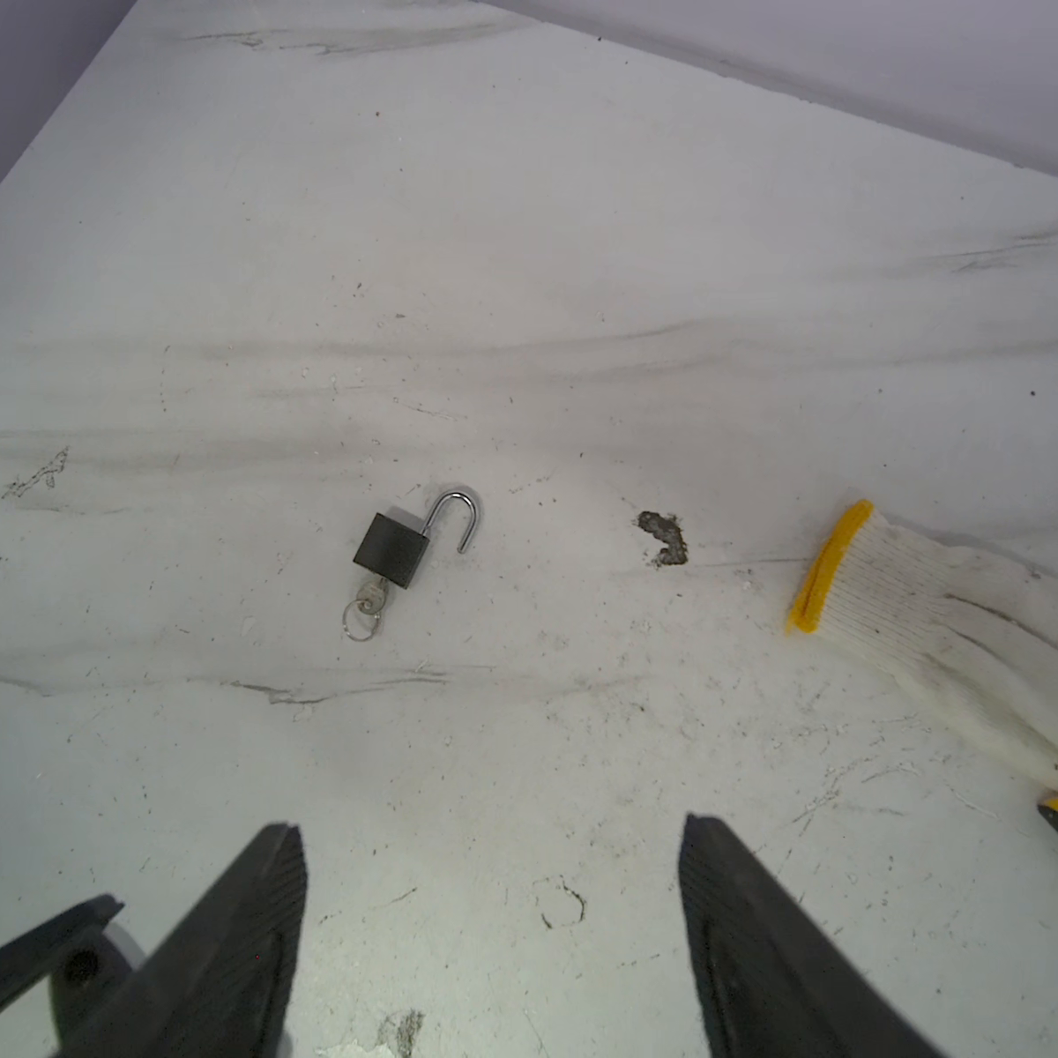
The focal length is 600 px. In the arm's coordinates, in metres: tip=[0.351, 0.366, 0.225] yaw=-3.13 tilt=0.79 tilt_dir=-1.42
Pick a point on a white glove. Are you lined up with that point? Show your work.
White glove: at (976, 633)
Spot straight below the gripper: (540, 761)
Error right in the picture ≈ 0.196 m
Error up in the picture ≈ 0.051 m
Picture right, in the arm's axes = (cos(yaw), sin(yaw)) = (cos(-3.13), sin(-3.13)) = (-1.000, -0.012)
Picture up, in the arm's axes = (-sin(yaw), cos(yaw)) = (0.012, -1.000)
Move = error right × picture right + error up × picture up = 0.196 × (-1.000, -0.012) + 0.051 × (0.012, -1.000) = (-0.195, -0.053) m
Target = tip + move = (0.351, 0.366) + (-0.195, -0.053) = (0.156, 0.313) m
Length of the move = √((-0.195)² + (-0.053)²) = 0.202 m
Lined up (within 0.02 m)? 0.202 ≥ 0.02, so no
